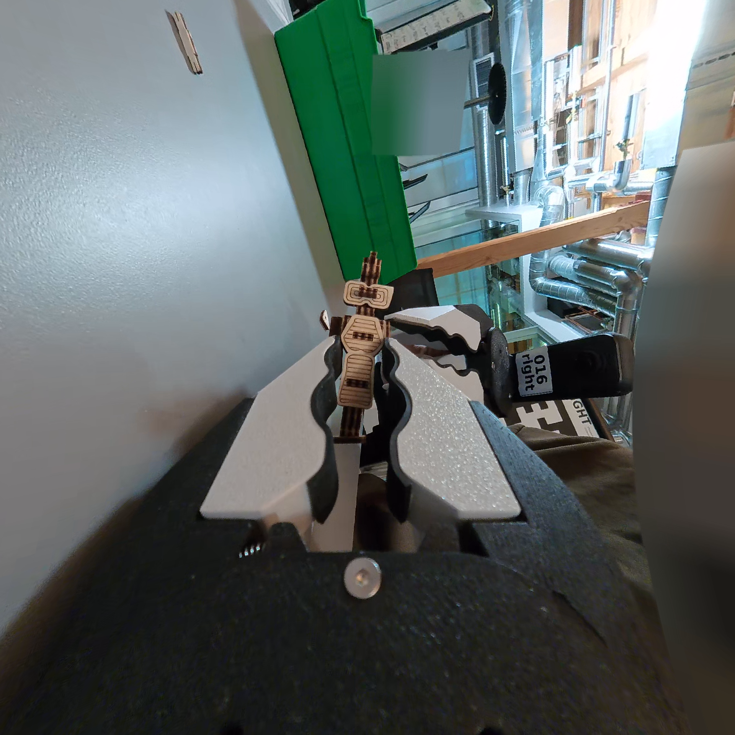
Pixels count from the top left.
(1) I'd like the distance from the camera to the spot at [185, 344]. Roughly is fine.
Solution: around 11 cm
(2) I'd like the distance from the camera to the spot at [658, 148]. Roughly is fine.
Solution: around 202 cm
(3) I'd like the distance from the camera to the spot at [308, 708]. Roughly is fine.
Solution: around 4 cm
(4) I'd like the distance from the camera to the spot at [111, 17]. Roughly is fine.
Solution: around 10 cm
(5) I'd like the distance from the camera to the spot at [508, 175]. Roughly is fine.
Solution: around 463 cm
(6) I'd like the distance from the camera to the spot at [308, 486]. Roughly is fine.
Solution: around 7 cm
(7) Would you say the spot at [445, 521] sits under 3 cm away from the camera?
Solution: no
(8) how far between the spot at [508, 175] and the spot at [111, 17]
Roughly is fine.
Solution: around 574 cm
